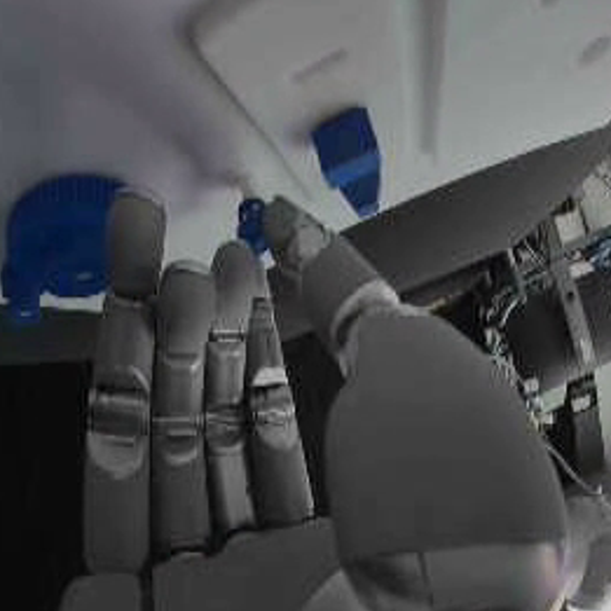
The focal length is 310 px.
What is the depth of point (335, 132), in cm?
10.1
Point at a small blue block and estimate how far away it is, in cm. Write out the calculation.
Location: (349, 148)
Edges: (321, 174), (379, 154)
Size in the image = sqrt((379 - 321)**2 + (174 - 154)**2) = 61 px
Real size ~ 2.1 cm
Depth = focal length * real size / size in the image = 310 * 2.1 / 61 = 10.7 cm
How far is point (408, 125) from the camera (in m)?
0.13
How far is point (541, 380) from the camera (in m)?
1.05
